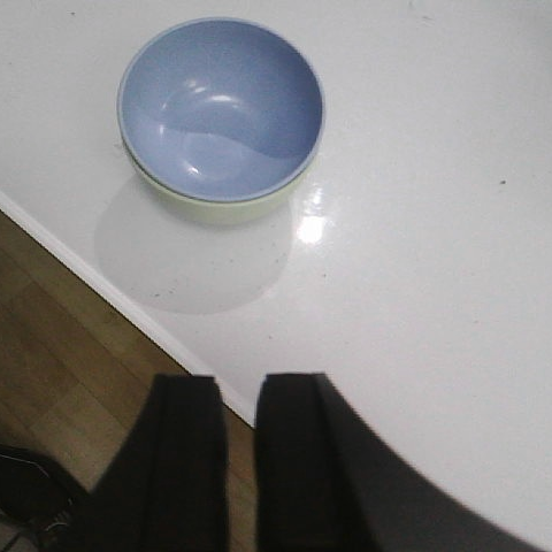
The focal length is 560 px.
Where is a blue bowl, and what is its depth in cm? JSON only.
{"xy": [221, 106], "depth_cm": 42.9}
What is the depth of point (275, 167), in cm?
40.6
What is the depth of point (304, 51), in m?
0.506
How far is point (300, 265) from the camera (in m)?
0.397
